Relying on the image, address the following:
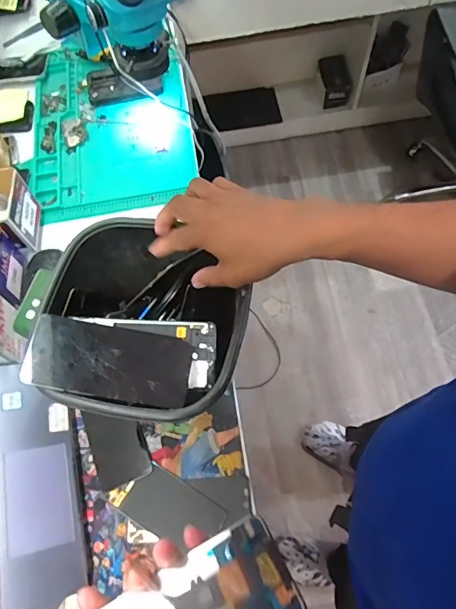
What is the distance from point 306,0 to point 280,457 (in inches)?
48.36

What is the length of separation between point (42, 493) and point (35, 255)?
0.376 meters

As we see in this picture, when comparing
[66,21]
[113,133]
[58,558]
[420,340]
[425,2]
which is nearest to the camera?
[58,558]

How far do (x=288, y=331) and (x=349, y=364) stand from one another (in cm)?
23.8

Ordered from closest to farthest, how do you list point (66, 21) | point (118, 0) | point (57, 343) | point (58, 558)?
point (57, 343) → point (58, 558) → point (118, 0) → point (66, 21)

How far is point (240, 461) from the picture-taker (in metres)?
0.584

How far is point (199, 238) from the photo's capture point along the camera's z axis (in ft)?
1.321

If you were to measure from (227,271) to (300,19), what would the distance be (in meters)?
1.005

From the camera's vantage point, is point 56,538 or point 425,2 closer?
point 56,538

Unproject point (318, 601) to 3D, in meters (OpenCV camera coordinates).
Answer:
(0.243, 0.798, 1.158)

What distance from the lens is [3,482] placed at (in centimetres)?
53.4

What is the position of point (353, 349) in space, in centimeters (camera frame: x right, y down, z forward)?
(43.0, 15.5, 147.0)

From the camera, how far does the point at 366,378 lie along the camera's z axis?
1446 mm

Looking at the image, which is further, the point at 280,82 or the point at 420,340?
the point at 280,82

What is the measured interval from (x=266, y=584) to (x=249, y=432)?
1.063m

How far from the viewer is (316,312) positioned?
1.508 meters

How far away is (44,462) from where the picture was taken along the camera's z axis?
562mm

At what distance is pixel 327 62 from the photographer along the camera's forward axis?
1753 millimetres

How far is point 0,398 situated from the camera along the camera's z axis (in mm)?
577

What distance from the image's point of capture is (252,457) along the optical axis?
1309 millimetres

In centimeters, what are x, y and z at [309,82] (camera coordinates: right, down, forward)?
(34.7, -93.7, 182.0)

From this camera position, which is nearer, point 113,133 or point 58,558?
point 58,558

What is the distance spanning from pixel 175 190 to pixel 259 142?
1168 millimetres
